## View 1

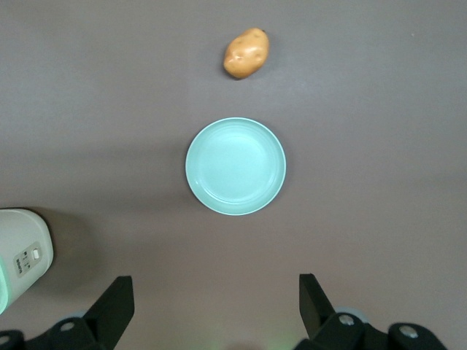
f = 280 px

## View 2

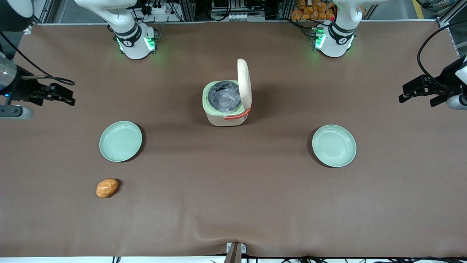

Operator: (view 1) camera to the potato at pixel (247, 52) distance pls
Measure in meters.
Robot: 0.49 meters
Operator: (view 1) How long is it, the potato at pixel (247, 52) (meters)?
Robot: 0.09 meters
